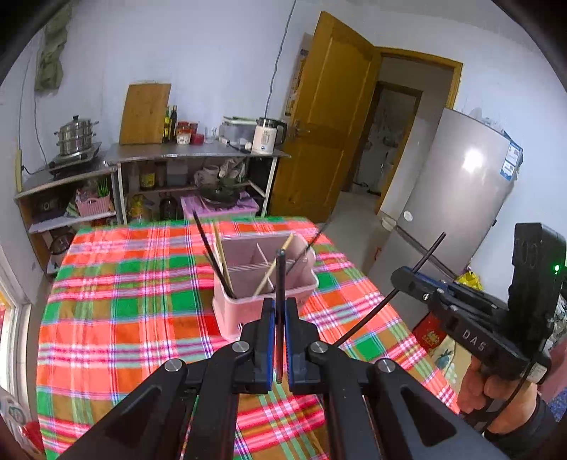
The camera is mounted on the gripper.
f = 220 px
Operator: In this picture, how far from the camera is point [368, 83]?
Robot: About 1427 mm.
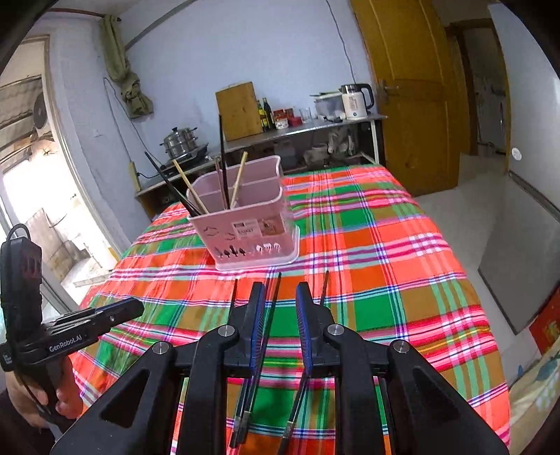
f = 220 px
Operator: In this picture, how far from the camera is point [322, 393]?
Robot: About 162 mm.
